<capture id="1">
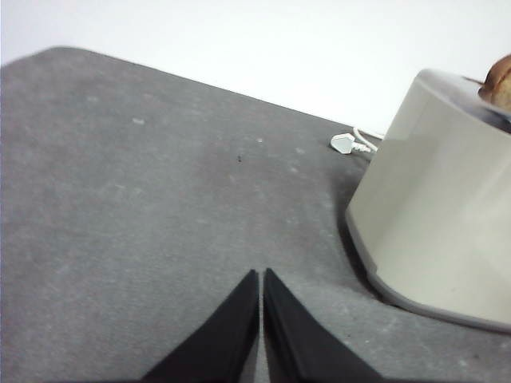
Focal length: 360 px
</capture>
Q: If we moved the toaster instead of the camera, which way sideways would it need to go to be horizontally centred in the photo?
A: Left
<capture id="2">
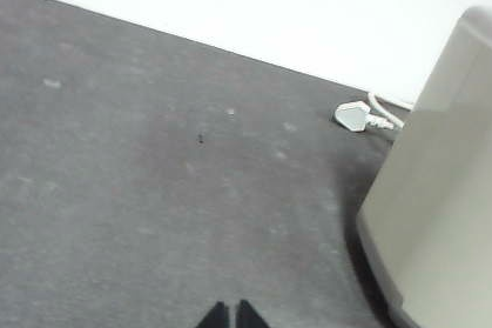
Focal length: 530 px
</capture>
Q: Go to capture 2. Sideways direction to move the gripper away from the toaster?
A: Left
